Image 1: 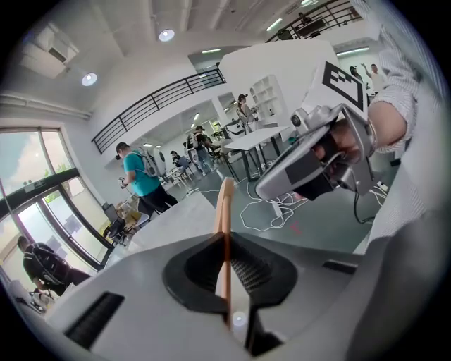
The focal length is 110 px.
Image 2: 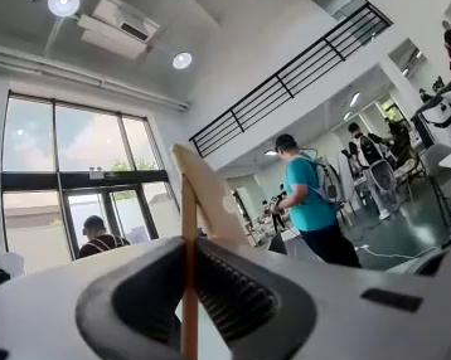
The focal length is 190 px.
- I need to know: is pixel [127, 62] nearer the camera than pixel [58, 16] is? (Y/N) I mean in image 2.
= N
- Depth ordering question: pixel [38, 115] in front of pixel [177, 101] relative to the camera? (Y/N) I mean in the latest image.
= Y
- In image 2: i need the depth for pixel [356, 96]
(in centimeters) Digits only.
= 505
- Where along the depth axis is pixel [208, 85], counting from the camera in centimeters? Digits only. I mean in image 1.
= 375
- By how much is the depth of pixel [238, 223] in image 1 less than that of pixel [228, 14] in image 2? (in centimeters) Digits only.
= 330
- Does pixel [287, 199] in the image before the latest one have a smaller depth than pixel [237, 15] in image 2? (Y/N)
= Y
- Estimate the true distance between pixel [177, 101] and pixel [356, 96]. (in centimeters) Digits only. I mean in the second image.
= 552
